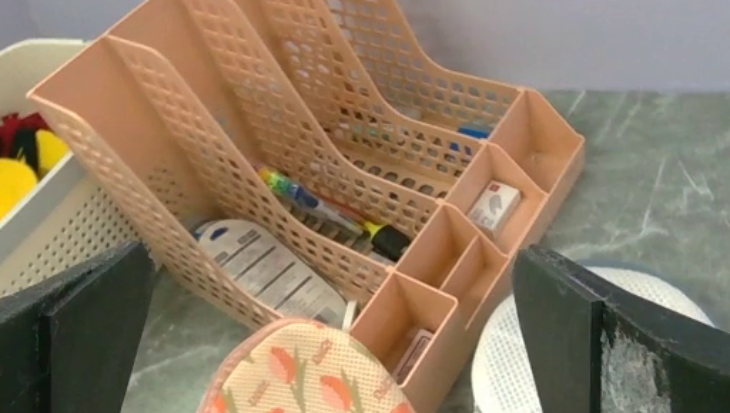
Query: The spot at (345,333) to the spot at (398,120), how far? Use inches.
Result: 10.4 inches.
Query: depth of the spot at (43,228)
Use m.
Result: 0.538 metres.
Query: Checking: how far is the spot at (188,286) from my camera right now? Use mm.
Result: 658 millimetres.
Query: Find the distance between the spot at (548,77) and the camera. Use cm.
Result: 73.3 centimetres.
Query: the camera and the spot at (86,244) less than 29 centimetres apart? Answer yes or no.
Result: No.
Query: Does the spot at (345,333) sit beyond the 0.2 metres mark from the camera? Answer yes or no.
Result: Yes.
